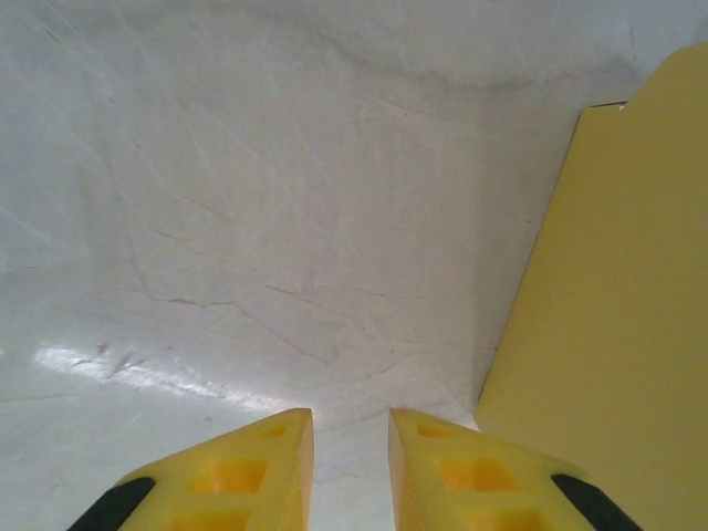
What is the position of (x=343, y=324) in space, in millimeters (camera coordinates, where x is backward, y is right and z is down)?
(-219, -2, 29)

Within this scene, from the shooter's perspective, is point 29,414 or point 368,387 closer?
point 29,414

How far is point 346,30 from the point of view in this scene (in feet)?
0.580

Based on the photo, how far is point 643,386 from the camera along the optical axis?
17.1 cm

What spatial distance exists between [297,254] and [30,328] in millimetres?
107

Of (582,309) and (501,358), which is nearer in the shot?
(582,309)

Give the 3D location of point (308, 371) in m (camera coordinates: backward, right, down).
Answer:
(-0.219, -0.020, 0.053)

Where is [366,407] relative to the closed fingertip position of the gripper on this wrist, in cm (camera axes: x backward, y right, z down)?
(-15.0, 1.0, 4.3)

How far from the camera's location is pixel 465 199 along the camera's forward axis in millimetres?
227

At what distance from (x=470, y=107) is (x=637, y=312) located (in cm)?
11.9

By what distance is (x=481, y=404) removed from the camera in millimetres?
276

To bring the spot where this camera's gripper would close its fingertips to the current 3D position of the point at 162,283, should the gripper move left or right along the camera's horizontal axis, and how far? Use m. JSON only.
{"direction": "left", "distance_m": 0.077}

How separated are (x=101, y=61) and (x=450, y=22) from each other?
0.474ft

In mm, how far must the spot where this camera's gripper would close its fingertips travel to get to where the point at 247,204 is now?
116

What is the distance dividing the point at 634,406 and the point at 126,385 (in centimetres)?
21.0

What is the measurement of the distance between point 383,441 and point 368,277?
106mm

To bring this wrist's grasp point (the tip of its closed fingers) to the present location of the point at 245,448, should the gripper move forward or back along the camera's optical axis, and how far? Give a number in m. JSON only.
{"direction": "back", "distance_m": 0.021}

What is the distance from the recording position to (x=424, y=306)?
0.778 ft

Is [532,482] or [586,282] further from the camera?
[586,282]

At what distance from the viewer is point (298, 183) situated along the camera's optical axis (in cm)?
18.8

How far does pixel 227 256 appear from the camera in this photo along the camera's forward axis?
0.185 m

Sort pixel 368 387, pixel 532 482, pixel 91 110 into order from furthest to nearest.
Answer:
pixel 368 387 → pixel 91 110 → pixel 532 482

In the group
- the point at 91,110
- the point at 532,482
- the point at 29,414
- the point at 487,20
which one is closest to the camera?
the point at 532,482

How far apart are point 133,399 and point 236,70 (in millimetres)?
144

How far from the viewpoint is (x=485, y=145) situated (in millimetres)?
222

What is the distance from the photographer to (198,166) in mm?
170

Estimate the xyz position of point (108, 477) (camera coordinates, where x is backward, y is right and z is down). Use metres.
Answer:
(-0.193, -0.107, 0.094)
